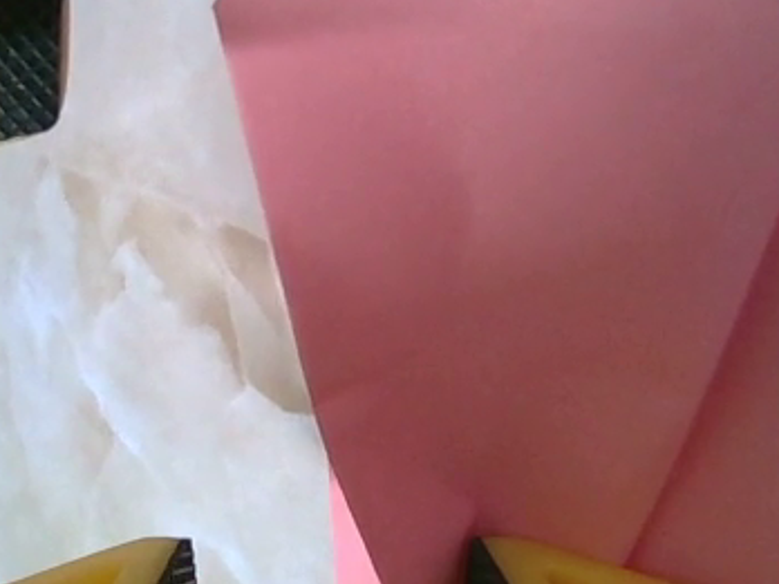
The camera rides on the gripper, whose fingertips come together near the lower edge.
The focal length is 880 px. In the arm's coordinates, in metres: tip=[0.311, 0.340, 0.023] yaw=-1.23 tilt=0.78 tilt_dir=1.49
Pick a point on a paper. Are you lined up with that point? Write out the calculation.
Paper: at (665, 106)
Where the gripper would land if lowered straight down: (360, 566)
Error right in the picture ~ 0.028 m
Error up in the picture ~ 0.049 m
Picture right, in the arm's axes = (cos(yaw), sin(yaw)) = (cos(-1.23), sin(-1.23)) = (0.334, -0.942)
Picture up, in the arm's axes = (-sin(yaw), cos(yaw)) = (0.942, 0.334)
Move = error right * picture right + error up * picture up = 0.028 * (0.334, -0.942) + 0.049 * (0.942, 0.334) = (0.056, -0.010) m
Goal = tip + move = (0.311, 0.340) + (0.056, -0.010) = (0.367, 0.330) m
Length of the move = sqrt(0.056**2 + (-0.010)**2) = 0.057 m
Lined up (within 0.02 m)? 0.057 >= 0.02, so no
